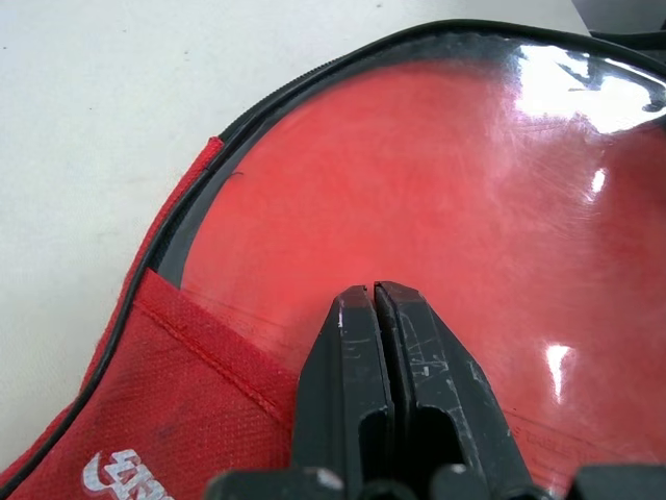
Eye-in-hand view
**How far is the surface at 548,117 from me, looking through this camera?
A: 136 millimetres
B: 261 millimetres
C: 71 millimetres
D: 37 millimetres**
A

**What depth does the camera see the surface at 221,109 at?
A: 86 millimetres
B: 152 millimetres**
B

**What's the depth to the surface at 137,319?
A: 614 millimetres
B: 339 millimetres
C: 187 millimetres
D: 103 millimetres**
D

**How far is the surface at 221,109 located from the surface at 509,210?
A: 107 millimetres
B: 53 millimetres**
A

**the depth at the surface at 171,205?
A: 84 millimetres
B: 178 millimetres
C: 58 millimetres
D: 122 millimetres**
D

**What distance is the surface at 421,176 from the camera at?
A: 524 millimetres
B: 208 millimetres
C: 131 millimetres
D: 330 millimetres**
C

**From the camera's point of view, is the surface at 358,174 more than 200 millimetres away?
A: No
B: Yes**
A

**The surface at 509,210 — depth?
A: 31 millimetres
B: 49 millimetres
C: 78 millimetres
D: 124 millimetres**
D

